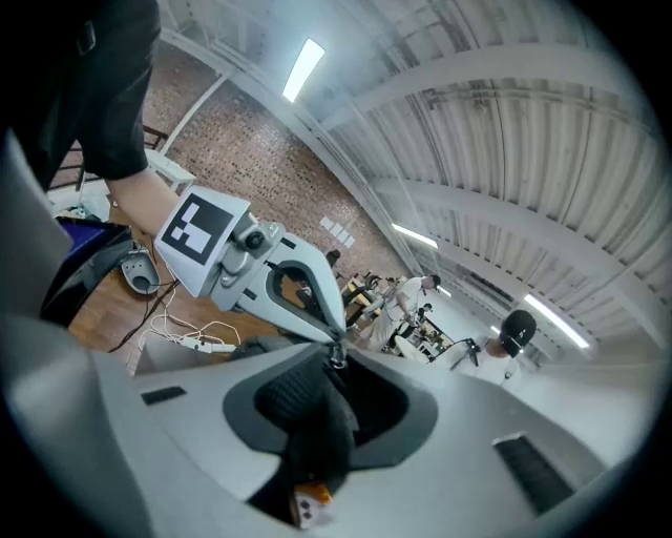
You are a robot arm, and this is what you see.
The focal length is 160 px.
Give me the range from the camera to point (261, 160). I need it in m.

2.44

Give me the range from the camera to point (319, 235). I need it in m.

3.78

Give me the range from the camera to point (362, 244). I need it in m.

4.48

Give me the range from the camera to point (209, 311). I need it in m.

1.28

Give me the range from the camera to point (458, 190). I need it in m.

1.73

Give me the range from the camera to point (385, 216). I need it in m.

3.60

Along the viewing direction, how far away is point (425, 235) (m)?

2.70

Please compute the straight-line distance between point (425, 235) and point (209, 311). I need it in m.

3.41

